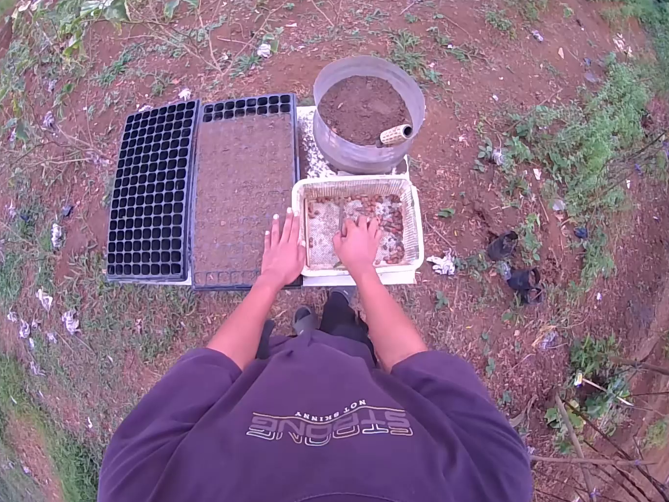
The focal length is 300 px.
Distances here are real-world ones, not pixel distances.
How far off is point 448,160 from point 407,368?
1.48 metres

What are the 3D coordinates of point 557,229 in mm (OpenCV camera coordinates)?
(1329, -119, 1411)

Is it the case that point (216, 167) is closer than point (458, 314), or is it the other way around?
point (216, 167)

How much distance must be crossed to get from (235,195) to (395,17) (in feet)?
6.42

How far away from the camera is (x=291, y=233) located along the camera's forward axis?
63.4cm

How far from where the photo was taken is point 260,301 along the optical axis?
19.73 inches

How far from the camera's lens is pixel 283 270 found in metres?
0.57

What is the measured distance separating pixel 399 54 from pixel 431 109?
1.325 feet

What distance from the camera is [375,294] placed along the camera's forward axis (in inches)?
20.46

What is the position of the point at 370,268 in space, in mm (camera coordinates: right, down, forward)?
(71, 35, 590)

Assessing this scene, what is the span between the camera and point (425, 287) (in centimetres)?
143.7

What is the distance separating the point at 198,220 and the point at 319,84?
17.17 inches

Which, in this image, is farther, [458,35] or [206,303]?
[458,35]

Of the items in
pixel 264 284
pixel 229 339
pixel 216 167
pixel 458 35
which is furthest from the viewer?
pixel 458 35

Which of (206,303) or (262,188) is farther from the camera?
(206,303)

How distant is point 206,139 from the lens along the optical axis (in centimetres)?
71.7

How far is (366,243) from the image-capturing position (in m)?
0.61

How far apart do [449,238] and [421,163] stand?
0.43 metres

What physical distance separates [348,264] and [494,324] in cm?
123.3

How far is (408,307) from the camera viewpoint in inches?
56.02

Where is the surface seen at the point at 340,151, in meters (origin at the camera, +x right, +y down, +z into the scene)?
(0.016, -0.219, 0.635)

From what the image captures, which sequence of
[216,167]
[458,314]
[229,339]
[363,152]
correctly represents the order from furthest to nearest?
[458,314]
[216,167]
[363,152]
[229,339]

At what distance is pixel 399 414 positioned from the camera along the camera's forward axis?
255 millimetres
